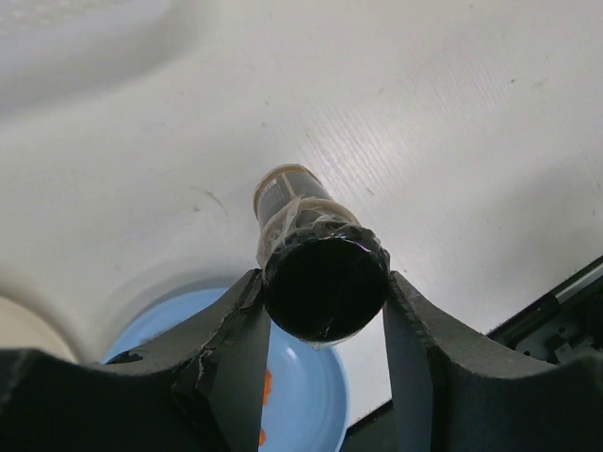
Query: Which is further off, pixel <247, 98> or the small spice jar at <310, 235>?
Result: Pixel <247, 98> is deeper.
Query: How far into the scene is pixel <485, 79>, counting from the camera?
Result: Maybe 333 mm.
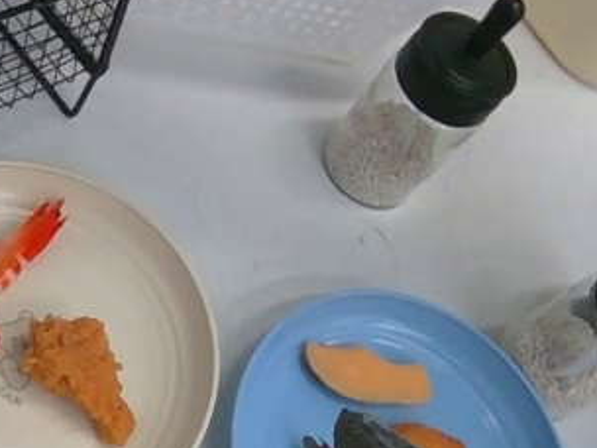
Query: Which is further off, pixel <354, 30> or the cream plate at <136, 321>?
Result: Pixel <354, 30> is deeper.
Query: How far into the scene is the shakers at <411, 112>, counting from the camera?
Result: Maybe 498 mm.
